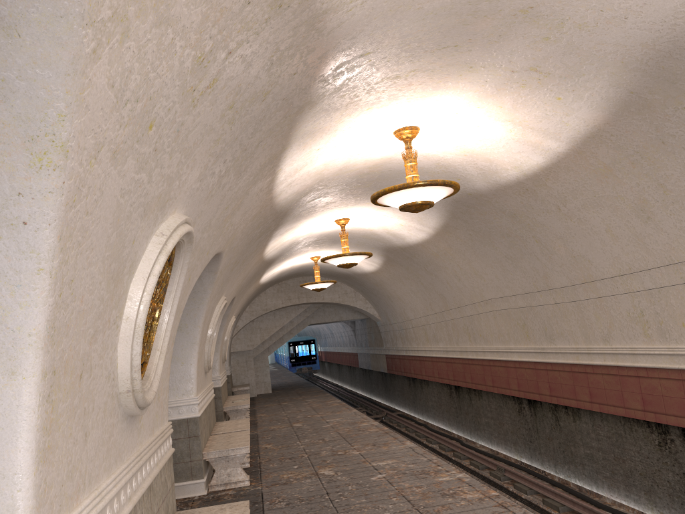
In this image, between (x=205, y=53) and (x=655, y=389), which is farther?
(x=655, y=389)

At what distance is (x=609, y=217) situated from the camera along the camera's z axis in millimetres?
7050

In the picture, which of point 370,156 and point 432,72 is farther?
point 370,156

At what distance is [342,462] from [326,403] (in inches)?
322

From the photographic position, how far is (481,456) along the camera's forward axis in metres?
11.5

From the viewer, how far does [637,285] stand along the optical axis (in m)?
7.26

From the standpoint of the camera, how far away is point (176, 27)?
6.94 feet

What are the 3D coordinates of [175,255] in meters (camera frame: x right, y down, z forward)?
(-1.10, -0.01, 3.91)

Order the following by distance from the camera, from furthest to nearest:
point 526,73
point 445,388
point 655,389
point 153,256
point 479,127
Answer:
point 445,388
point 655,389
point 479,127
point 526,73
point 153,256

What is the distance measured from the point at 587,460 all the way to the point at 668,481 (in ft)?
6.01

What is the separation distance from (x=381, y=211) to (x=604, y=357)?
4523 millimetres

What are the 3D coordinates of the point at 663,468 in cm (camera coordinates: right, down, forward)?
(402, 264, 743)

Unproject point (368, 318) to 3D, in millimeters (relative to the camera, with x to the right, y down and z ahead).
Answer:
(1073, 2486, 24098)

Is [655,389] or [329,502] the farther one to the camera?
[655,389]

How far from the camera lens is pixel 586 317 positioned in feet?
28.0

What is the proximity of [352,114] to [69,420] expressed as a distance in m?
4.12

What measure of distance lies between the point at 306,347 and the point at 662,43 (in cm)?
3829

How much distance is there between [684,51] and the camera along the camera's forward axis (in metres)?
4.52

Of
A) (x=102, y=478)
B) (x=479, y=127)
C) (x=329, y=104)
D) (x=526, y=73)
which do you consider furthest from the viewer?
(x=479, y=127)

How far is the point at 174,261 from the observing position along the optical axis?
395 cm

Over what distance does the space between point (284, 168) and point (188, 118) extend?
3299 millimetres

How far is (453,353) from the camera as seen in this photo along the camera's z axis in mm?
14362

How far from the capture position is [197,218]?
430 centimetres
